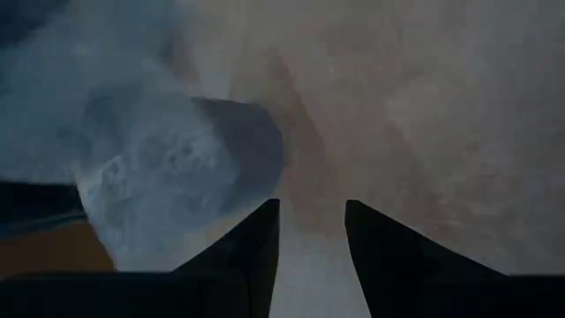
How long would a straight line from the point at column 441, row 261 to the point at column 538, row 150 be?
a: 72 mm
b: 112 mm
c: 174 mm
a: 72 mm

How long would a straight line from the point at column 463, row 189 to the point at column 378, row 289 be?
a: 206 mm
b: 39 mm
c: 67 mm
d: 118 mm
c: 67 mm

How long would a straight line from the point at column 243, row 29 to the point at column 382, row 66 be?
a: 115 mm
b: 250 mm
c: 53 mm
a: 115 mm

